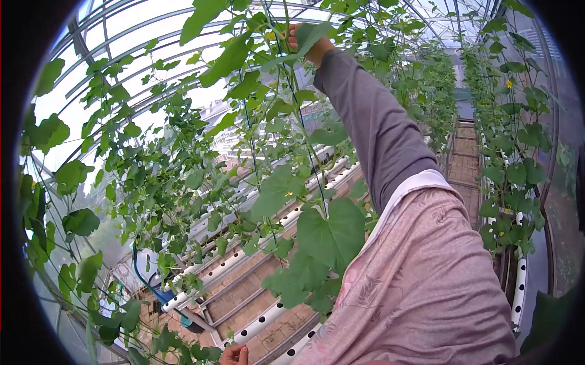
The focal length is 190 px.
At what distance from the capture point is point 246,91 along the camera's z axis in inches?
15.31

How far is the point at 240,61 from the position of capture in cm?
35.2

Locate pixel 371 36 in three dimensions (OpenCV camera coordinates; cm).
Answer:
(32.8, -76.1, 66.6)

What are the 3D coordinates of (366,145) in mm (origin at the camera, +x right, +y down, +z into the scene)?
(82, -58, 239)

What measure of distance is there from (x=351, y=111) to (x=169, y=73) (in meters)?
1.254

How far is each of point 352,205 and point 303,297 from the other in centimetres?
35.3

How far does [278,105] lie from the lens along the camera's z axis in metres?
0.444

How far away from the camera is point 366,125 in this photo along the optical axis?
23.3 centimetres

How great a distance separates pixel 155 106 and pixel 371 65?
1293 mm

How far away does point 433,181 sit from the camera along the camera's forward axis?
0.552 feet

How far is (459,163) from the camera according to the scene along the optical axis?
214.8 centimetres

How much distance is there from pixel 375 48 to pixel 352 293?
909 mm

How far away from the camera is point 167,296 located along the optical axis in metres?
1.083

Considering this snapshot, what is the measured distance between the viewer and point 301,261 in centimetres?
46.2

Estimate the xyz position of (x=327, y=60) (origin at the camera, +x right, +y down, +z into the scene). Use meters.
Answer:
(0.037, -0.218, 0.264)

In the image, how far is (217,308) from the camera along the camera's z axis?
1536 mm

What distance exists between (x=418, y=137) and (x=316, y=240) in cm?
27.2
